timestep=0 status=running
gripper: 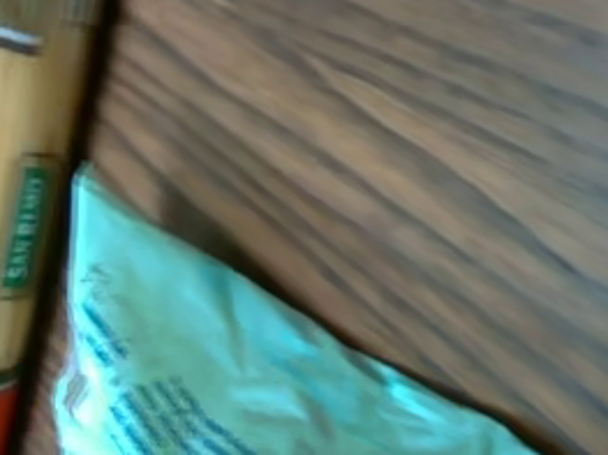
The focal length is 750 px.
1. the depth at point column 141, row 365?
112 millimetres
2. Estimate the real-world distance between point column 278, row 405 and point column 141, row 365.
21 millimetres
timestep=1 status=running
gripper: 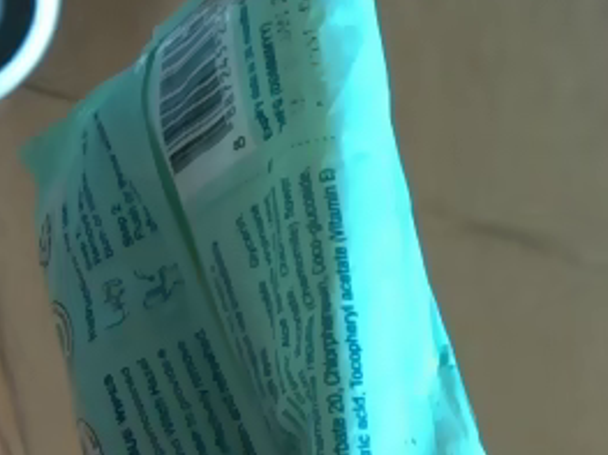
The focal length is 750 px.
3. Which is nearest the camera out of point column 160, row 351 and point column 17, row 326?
point column 160, row 351
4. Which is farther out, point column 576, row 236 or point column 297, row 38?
point column 576, row 236
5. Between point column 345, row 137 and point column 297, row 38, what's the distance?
16 millimetres
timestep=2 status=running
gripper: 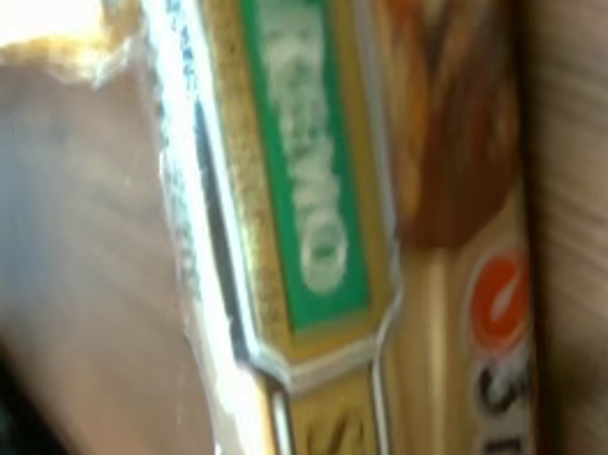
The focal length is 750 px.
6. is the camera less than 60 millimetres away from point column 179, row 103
no
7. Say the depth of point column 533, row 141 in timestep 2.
128 millimetres
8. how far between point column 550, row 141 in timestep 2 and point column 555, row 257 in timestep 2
20 millimetres
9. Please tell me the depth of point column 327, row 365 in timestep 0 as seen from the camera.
119 millimetres
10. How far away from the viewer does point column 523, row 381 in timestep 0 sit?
105 millimetres
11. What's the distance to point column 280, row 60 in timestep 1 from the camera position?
93 millimetres
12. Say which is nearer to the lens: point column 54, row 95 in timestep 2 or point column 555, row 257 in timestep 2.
point column 555, row 257 in timestep 2
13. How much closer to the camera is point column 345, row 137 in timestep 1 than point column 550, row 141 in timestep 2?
40 millimetres
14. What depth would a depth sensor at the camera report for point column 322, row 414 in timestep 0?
110 millimetres
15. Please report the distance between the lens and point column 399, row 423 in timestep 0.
111 millimetres
